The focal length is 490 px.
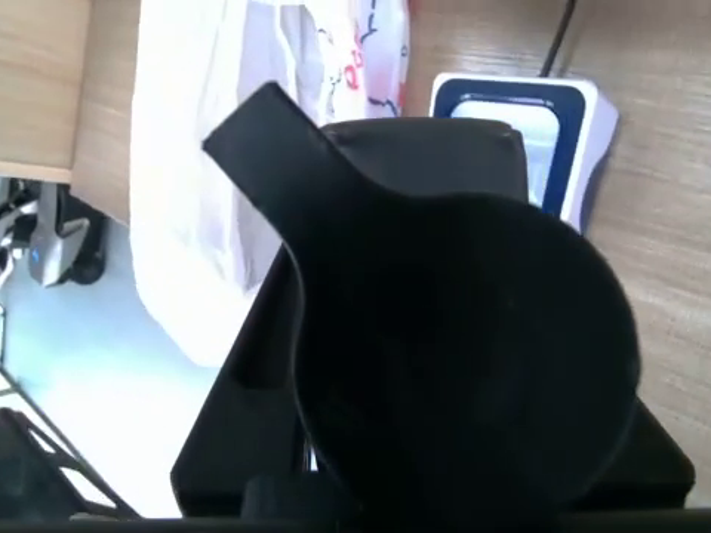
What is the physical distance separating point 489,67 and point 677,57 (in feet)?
0.352

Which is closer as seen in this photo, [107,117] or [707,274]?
[707,274]

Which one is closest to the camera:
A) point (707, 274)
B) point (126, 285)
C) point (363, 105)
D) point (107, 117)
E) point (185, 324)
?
point (707, 274)

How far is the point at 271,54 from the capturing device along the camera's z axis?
420mm

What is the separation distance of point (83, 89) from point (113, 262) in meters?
1.399

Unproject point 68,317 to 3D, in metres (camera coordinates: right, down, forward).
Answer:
(-1.250, 0.222, 2.075)

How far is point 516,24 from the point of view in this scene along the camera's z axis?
1.024ft

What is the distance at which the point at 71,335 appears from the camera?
6.768 feet

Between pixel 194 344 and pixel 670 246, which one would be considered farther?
pixel 194 344

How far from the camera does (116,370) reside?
1858 mm

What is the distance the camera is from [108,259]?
1.905 metres

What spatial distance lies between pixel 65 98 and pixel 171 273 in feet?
1.252

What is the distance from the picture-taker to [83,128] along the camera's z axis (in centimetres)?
64.2

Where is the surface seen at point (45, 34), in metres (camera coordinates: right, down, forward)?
(-0.390, -0.291, 0.593)

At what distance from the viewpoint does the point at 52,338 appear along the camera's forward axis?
2162mm

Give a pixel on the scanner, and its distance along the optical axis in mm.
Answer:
[517,113], 265 mm

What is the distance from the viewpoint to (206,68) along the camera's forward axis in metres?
0.416

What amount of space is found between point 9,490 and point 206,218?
1.047 feet
